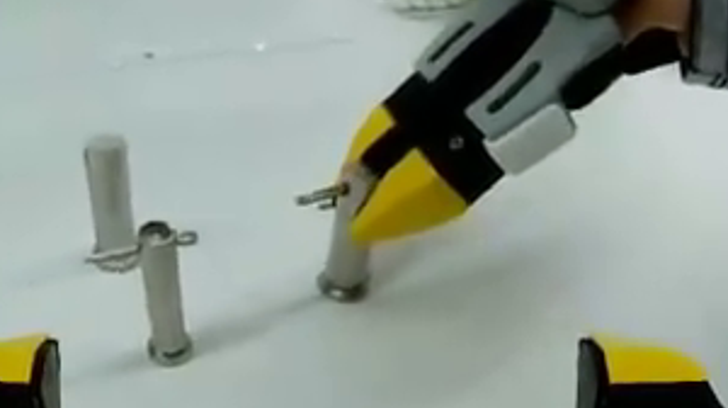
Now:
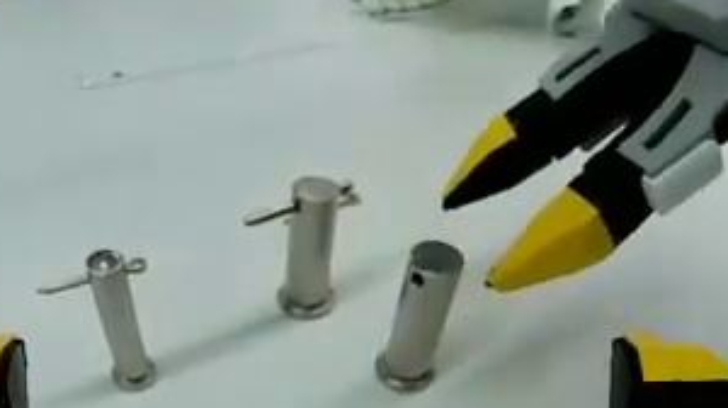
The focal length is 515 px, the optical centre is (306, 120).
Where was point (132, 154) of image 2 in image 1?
[165, 134]
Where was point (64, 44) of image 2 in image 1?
[93, 24]
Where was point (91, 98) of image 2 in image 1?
[122, 77]
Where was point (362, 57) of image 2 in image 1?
[391, 52]
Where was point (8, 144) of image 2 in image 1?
[39, 118]
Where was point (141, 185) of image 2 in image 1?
[175, 165]
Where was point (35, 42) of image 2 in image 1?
[64, 20]
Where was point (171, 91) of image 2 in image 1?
[202, 74]
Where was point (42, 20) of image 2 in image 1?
out of view
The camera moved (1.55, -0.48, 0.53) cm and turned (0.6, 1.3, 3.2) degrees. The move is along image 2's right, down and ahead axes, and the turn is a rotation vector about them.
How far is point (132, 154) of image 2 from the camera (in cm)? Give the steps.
Match in image 1: (165, 134)
Lens distortion: too large to triangulate
Estimated depth ≈ 35.1 cm
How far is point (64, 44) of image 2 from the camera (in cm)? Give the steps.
Match in image 1: (93, 24)
Lens distortion: too large to triangulate
Estimated depth ≈ 57.3 cm
